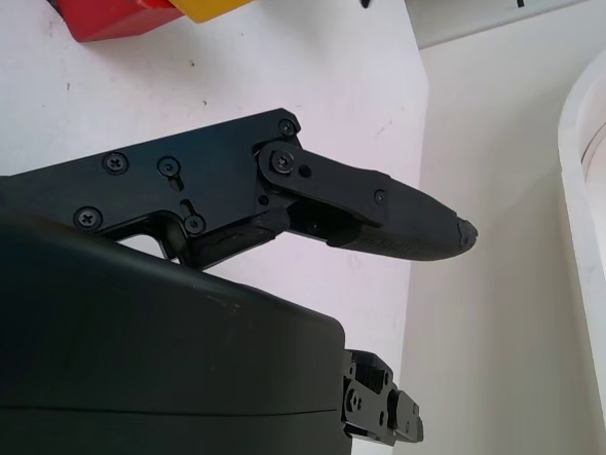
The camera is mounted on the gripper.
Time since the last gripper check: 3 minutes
Question: The red block seen at column 104, row 2: less than 10 cm from camera? Write 1 for yes and 0 for no.
Answer: 0

Question: Let me know whether point column 186, row 393 is farther from the camera than 3 cm. Write 1 for yes and 0 for no.
Answer: 1

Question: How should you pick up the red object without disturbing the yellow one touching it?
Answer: Grip it gently, away from the yellow one

Question: Which is at less depth: point column 154, row 338 or point column 156, row 220?
Answer: Comparing point column 154, row 338 with point column 156, row 220, the nearer to the camera is point column 154, row 338.

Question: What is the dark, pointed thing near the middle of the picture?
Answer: A black gripper finger

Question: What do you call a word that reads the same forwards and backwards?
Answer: A word that reads the same in both directions is called a palindrome.

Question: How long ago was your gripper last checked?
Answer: 3 minutes ago

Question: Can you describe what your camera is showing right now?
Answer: Black mechanical gripper parts with visible screws fill much of the view, above a white surface with a few dark specks. Part of a red object and part of a yellow object show at the top left. A pale, curved shape is partly visible along the right edge.

